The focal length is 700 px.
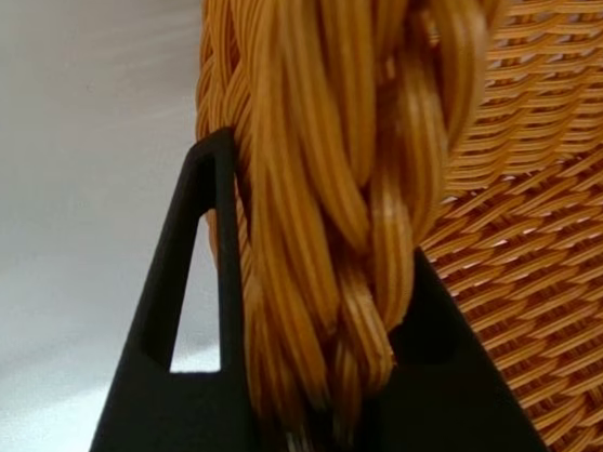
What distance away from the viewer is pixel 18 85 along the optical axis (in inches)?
6.69

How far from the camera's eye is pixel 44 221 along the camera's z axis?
196mm

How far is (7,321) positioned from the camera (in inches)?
8.29

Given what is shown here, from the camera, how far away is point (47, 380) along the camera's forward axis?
9.17 inches

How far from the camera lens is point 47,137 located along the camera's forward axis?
0.182 metres

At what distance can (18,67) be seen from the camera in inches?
6.59

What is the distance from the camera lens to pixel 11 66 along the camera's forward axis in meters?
0.166

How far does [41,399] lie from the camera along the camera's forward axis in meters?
0.237

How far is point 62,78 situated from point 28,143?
0.068 feet

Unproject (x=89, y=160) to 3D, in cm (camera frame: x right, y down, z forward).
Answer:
(-6.0, -1.9, 19.2)

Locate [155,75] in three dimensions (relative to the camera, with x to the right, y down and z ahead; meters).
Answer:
(-0.040, -0.041, 0.187)

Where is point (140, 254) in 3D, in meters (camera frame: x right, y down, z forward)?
(-0.052, 0.009, 0.221)

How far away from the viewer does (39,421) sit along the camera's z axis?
9.53 inches
